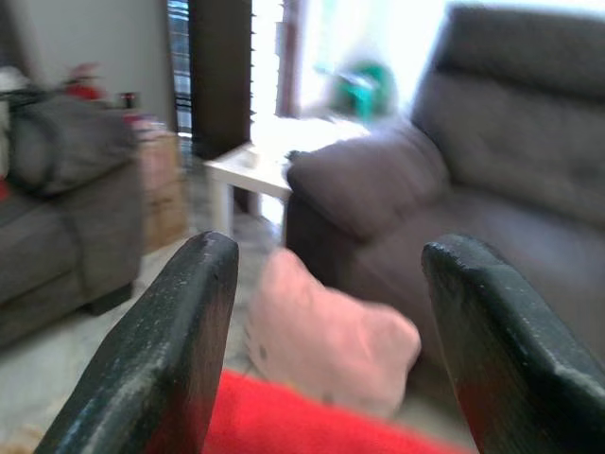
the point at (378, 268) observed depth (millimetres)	812
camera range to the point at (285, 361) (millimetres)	865
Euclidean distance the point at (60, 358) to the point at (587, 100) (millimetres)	1447
